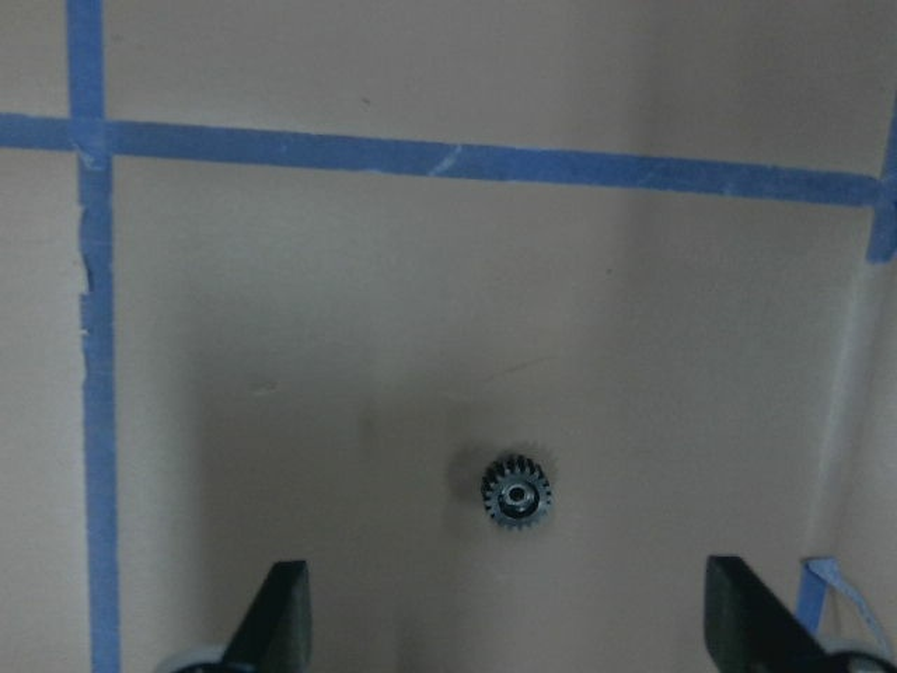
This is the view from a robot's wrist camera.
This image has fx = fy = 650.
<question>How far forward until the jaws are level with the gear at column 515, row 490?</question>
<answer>Approx. 51 mm</answer>
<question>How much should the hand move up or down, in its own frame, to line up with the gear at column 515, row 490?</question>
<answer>Up: 3 mm</answer>
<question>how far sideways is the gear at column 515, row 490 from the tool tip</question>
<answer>Right: 7 mm</answer>
